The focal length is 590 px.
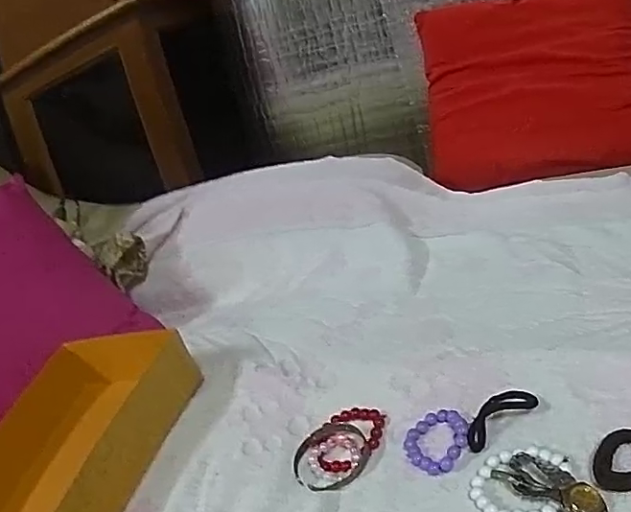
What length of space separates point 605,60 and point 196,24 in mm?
798

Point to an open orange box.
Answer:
(54, 491)

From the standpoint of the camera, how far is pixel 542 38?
920mm

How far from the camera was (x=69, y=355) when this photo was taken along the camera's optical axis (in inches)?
25.82

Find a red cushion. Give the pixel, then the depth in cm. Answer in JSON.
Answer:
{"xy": [543, 79], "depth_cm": 89.8}

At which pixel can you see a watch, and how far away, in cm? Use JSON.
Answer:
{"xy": [576, 505], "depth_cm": 29.7}

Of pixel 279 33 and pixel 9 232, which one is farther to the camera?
pixel 279 33

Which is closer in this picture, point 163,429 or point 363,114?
point 163,429

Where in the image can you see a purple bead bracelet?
(434,443)

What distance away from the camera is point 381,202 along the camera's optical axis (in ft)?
2.503

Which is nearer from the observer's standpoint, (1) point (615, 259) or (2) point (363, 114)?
(1) point (615, 259)

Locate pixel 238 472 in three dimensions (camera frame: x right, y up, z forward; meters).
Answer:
(-0.068, -0.167, 0.450)

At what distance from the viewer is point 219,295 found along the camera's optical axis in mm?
809

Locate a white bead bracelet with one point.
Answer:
[511, 491]

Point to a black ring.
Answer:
(626,457)

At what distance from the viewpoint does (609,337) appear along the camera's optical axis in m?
0.421

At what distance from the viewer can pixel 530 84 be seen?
2.967 feet

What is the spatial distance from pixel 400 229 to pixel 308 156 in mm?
614

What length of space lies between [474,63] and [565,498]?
0.831m

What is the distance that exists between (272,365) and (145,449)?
147mm

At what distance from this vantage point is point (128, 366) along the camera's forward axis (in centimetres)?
62.8

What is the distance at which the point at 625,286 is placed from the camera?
1.580ft

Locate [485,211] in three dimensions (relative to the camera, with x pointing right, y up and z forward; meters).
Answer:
(0.214, 0.059, 0.733)
